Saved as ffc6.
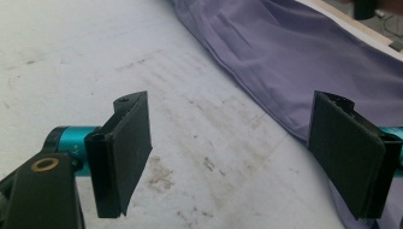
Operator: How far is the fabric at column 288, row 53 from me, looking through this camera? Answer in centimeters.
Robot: That's 26.3 cm.
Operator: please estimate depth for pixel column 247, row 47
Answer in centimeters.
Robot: The depth is 24.3 cm.
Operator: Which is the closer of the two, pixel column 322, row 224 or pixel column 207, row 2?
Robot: Pixel column 322, row 224 is nearer the lens.
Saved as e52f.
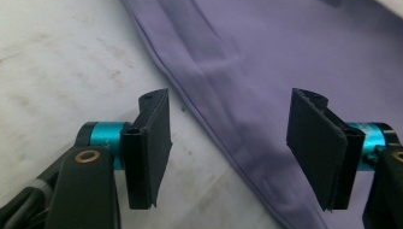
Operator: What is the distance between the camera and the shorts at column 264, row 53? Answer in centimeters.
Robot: 14.3 cm, roughly.
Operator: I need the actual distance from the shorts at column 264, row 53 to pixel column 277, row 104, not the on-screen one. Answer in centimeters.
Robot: That's roughly 3.7 cm.
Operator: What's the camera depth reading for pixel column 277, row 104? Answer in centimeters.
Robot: Somewhere near 12.0 cm.
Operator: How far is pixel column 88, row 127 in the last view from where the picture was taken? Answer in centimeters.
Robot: 8.0 cm.
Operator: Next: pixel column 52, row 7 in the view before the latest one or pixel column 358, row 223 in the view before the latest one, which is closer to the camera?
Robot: That would be pixel column 358, row 223 in the view before the latest one.
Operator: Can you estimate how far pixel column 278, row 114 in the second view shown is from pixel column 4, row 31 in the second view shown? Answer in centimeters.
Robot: About 12.7 cm, straight-line.
